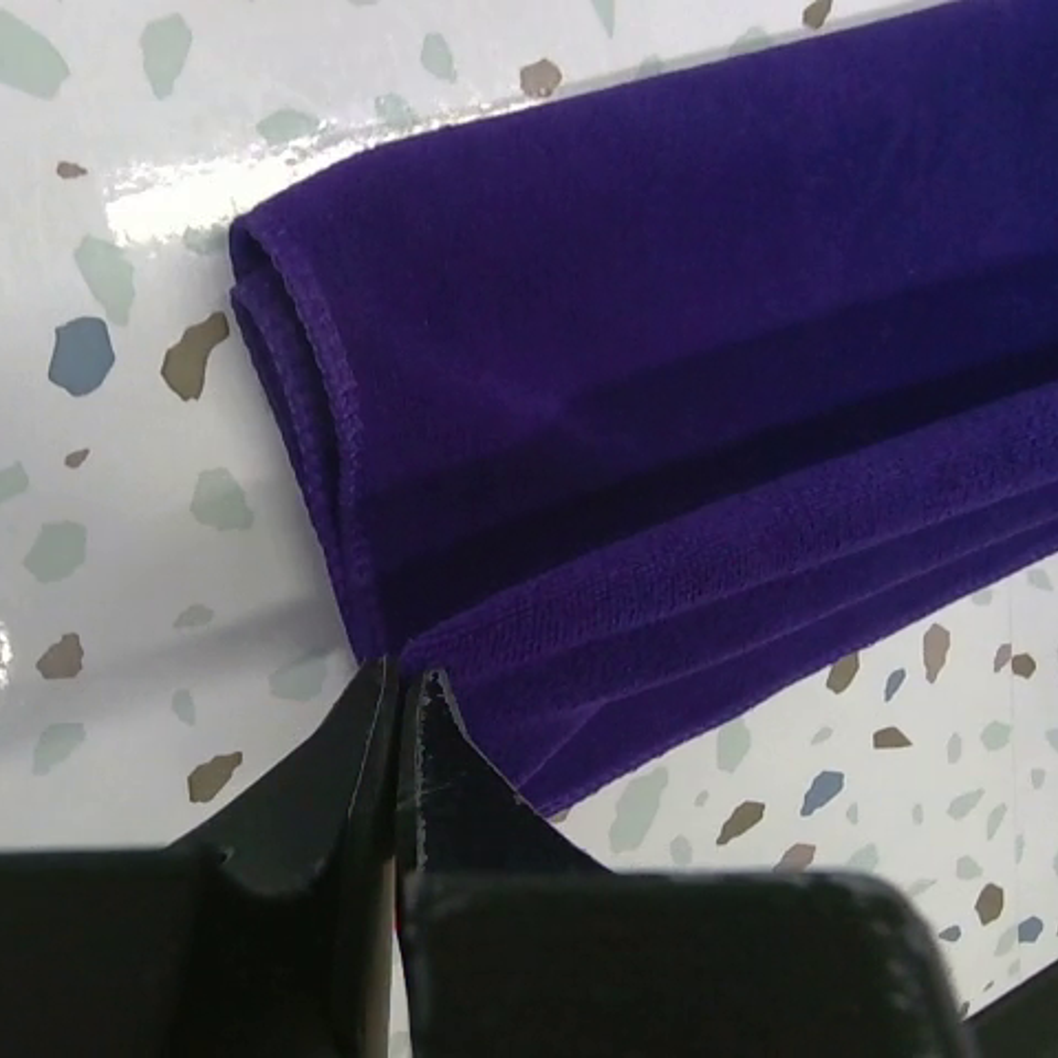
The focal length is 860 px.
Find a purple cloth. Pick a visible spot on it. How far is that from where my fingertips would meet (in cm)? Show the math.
Where the fingertips would meet: at (403, 678), depth ≈ 14.8 cm
Purple cloth: at (673, 380), depth ≈ 21.1 cm
Forward = object depth − fingertip depth = 21.1 − 14.8 = 6.3 cm
Right of the fingertips ≈ 6.3 cm
Down from the fingertips ≈ -6.3 cm
Distance = √(forward² + right² + down²) = √(6.3² + 6.3² + (-6.3)²) = 10.9 cm
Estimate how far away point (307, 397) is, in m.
0.17
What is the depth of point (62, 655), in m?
0.18
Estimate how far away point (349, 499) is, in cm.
18.2
